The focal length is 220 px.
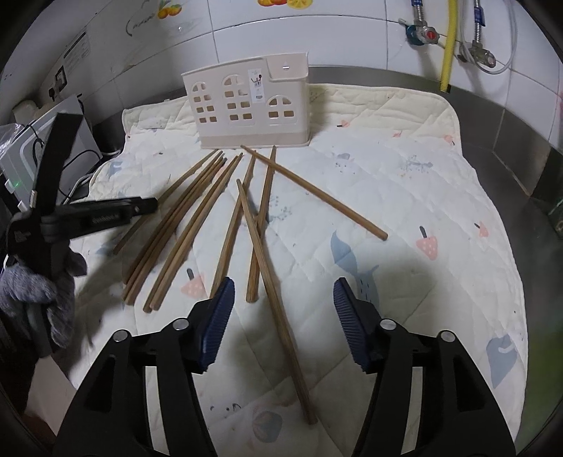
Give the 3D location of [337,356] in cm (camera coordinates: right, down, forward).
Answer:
(3.5, 8.5, 12.1)

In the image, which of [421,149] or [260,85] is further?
[421,149]

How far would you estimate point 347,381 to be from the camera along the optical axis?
0.355 ft

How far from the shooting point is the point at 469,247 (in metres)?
0.157

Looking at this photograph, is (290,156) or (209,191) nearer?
(209,191)

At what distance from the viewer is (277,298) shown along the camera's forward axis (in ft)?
0.502

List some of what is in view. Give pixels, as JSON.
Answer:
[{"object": "wall tiles", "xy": [246, 20]}, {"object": "fruit decal", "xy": [282, 2]}, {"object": "white label", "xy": [75, 49]}]

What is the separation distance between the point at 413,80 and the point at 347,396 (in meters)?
0.458

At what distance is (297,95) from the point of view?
0.255 metres

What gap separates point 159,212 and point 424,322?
11.90 inches

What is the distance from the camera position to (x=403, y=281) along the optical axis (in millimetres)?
150

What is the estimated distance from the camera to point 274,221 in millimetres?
209

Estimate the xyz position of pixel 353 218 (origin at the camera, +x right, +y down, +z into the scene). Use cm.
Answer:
(6.6, -0.8, 19.8)

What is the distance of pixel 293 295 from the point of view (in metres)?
0.156

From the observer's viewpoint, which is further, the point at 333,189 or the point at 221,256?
the point at 333,189

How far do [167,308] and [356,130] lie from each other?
36.8cm

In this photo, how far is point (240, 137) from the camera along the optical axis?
31.5 cm

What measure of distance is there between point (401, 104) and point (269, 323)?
0.399m
